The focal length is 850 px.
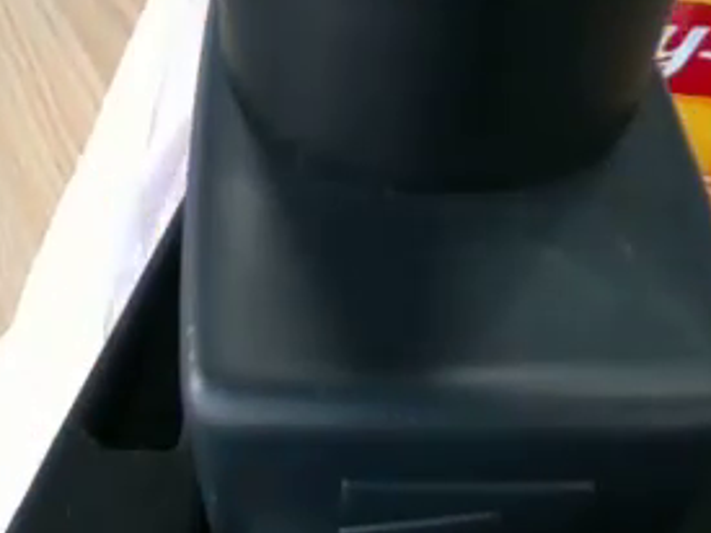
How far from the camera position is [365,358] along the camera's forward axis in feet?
0.208

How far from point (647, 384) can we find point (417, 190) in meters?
0.024

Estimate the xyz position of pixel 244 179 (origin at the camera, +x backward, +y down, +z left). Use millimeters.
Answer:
(-71, -7, 9)

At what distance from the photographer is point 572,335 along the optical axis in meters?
0.067

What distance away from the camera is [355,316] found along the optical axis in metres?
0.065

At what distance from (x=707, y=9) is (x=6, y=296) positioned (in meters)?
0.231

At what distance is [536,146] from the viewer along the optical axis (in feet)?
0.230

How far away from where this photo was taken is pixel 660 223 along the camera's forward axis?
72mm

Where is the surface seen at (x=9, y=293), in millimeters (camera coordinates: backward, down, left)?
(-286, 9, 120)

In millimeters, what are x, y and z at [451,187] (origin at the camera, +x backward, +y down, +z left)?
(-72, -7, -8)

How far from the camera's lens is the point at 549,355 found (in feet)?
0.215

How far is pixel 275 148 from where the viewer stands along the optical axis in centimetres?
7.3

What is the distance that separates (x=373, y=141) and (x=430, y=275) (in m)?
0.012

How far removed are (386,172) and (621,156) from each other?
22 millimetres

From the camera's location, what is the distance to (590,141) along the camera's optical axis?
0.073m

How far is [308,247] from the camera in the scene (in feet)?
0.225
